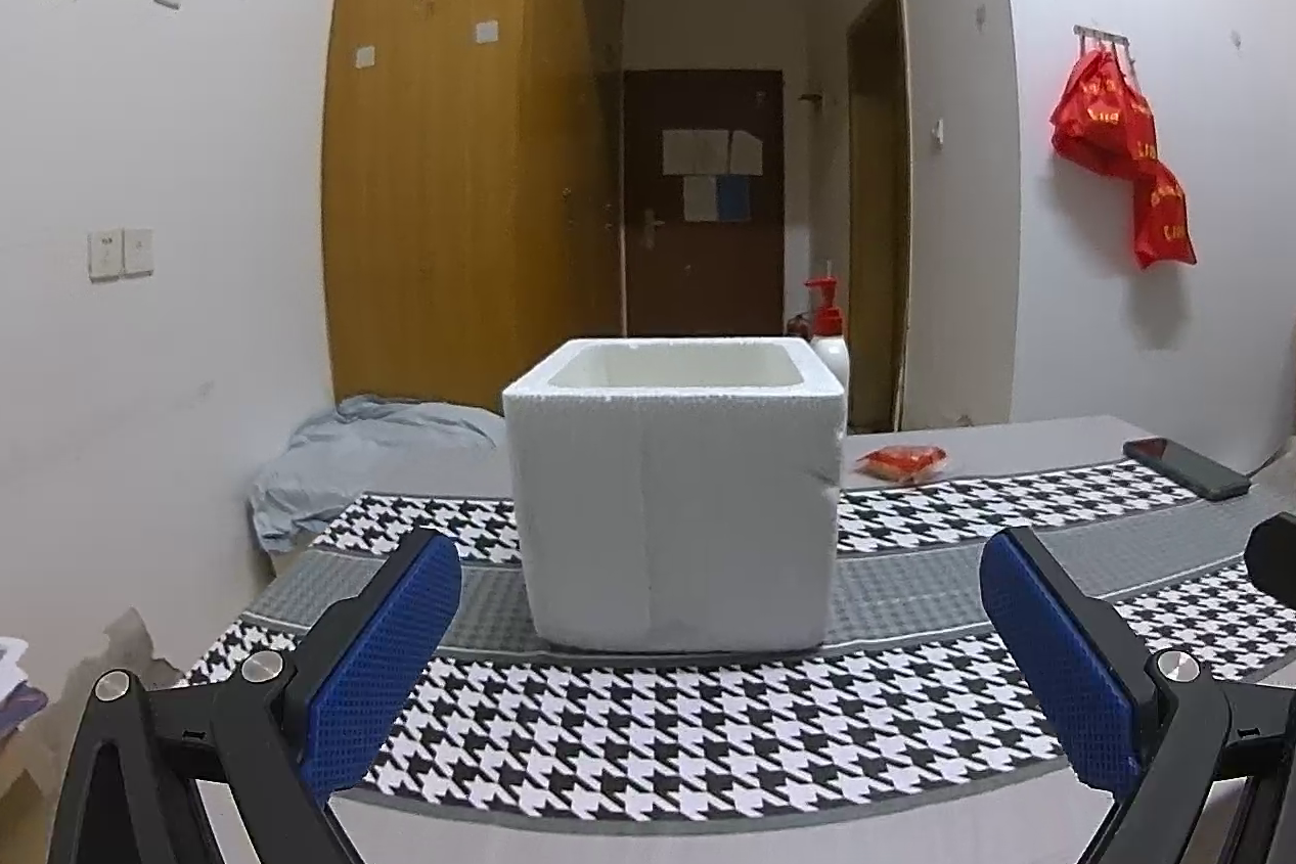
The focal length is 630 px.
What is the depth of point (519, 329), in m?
1.559
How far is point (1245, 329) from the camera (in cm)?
155.7
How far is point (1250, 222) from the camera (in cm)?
149.6
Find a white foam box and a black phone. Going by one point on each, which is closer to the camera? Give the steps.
White foam box: at (676, 468), depth ≈ 32.0 cm
Black phone: at (1188, 468), depth ≈ 53.3 cm
Depths: 32.0 < 53.3
Answer: white foam box
